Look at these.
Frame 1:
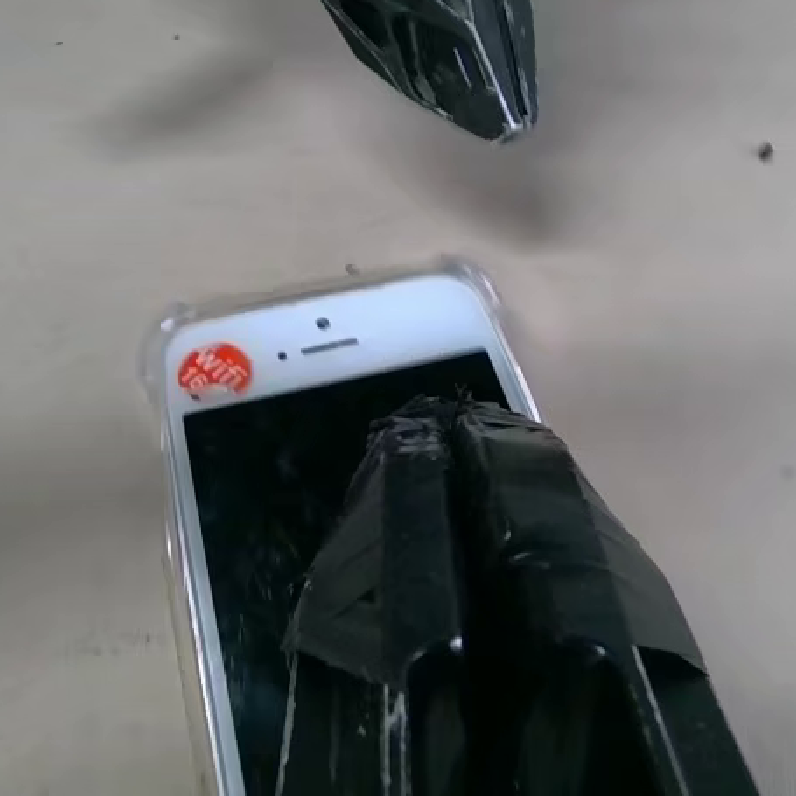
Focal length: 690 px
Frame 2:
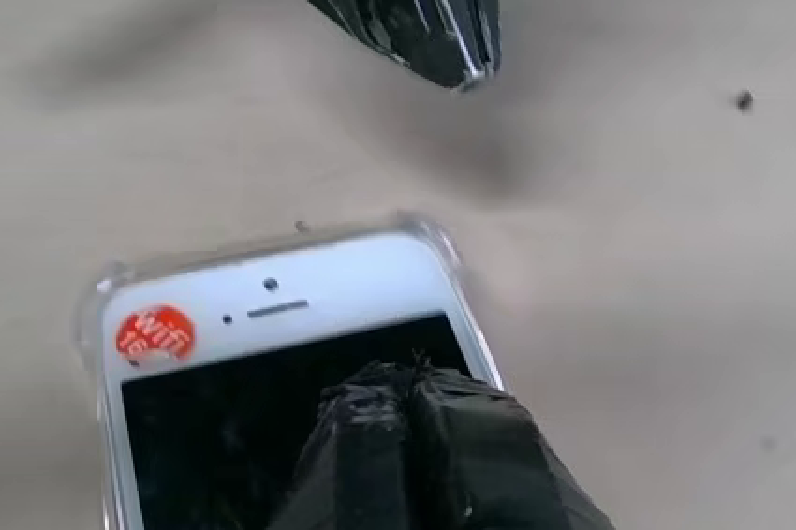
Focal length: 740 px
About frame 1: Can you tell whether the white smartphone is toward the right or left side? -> left
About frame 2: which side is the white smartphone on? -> left
